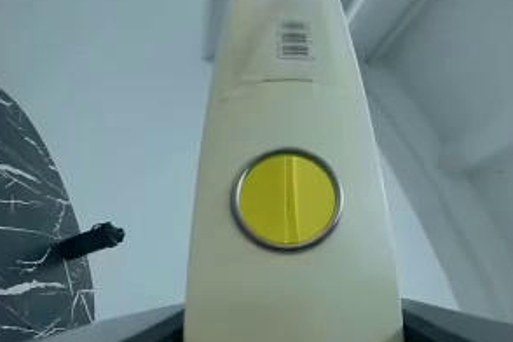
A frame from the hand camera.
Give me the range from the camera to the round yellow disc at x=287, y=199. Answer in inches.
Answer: 4.0 inches
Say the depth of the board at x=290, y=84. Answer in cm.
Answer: 11.8 centimeters
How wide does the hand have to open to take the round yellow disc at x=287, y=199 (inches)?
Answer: 1.7 inches
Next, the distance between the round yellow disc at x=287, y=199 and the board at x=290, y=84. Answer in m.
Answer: 0.055 meters
